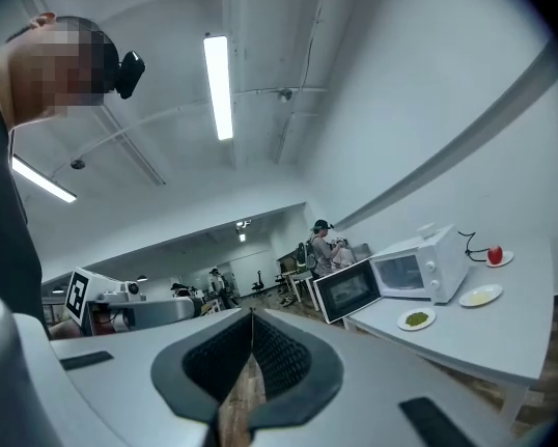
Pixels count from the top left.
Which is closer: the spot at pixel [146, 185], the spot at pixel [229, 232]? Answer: spot at pixel [146, 185]
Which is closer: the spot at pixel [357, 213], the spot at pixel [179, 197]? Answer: spot at pixel [357, 213]
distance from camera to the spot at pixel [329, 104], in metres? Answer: 1.97
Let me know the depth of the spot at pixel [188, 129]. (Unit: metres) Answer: 2.00
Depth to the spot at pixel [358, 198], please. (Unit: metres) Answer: 2.16
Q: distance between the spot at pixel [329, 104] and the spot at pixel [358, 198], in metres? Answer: 1.41
